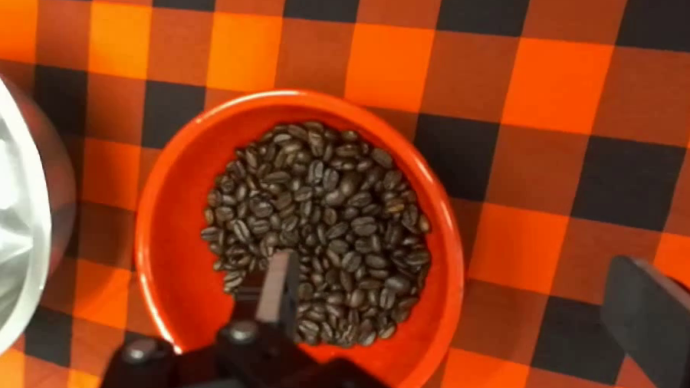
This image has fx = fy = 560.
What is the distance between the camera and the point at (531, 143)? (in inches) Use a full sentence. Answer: The range from the camera to the point at (531, 143) is 11.1 in.
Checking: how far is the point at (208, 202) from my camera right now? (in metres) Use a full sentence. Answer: The z-distance from the camera to the point at (208, 202) is 0.324 m.
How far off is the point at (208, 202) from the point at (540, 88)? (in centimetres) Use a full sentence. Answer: Measured in 3D, the distance from the point at (540, 88) to the point at (208, 202) is 18.9 cm.
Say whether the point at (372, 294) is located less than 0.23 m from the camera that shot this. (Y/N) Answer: N
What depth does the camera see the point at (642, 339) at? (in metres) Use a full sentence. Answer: The distance between the lens and the point at (642, 339) is 0.142 m.
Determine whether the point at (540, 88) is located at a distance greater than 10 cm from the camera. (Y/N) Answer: Y
